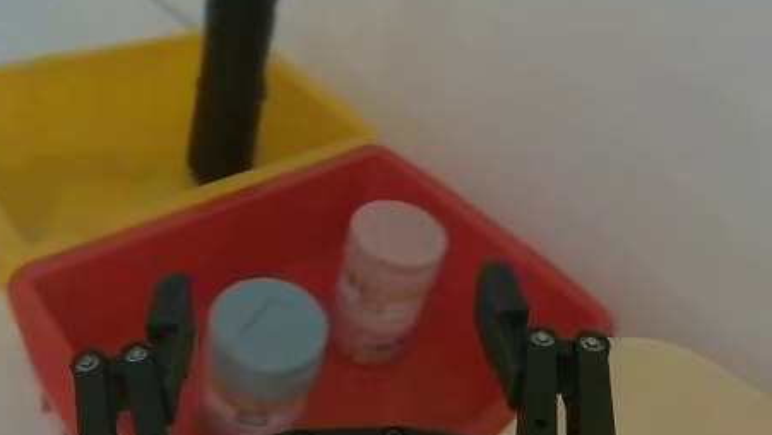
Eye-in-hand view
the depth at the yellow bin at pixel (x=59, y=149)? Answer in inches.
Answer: approx. 18.4 inches
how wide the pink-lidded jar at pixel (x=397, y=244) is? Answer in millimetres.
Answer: approx. 43 millimetres
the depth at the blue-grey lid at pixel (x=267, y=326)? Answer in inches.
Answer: approx. 10.8 inches
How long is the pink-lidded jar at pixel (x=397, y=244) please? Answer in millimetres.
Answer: approx. 89 millimetres
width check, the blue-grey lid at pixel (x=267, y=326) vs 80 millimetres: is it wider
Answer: no
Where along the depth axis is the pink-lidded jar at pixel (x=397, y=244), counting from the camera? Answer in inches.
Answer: approx. 13.0 inches
